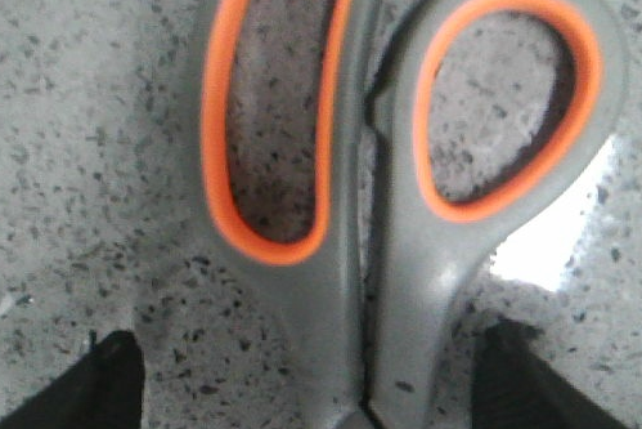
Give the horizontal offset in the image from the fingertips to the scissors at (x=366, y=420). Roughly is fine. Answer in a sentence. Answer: To line the gripper up with the scissors at (x=366, y=420), it needs to move 1 cm right.
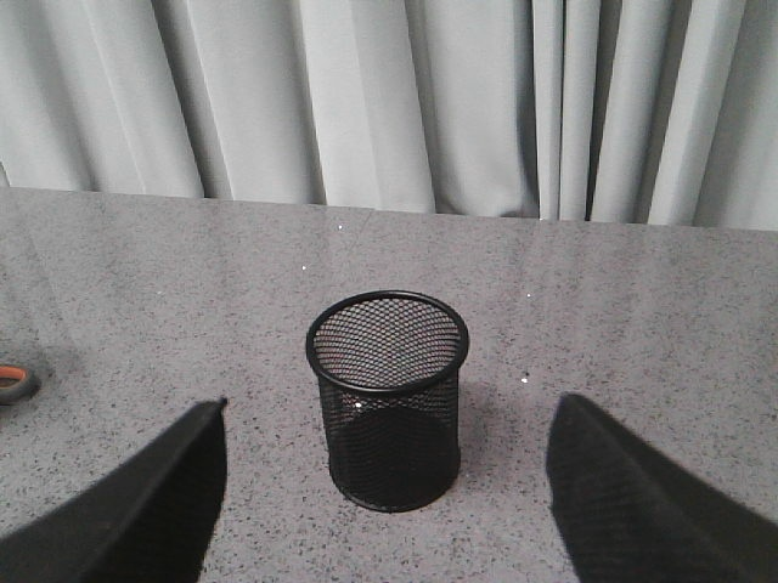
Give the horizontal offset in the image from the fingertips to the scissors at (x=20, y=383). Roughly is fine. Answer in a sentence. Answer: To line the gripper up with the scissors at (x=20, y=383), it needs to move 27 cm left.
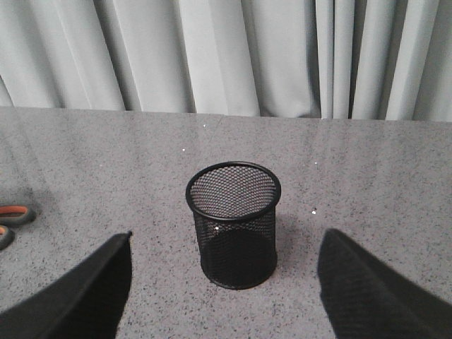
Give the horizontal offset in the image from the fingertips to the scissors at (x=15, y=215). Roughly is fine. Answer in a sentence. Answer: To line the gripper up with the scissors at (x=15, y=215), it needs to move 28 cm left.
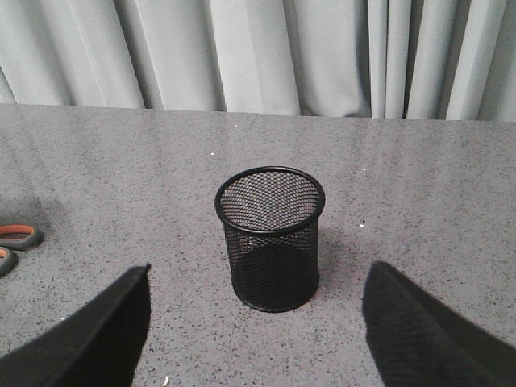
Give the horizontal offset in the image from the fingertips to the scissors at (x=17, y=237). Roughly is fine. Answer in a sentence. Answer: To line the gripper up with the scissors at (x=17, y=237), it needs to move 27 cm left.
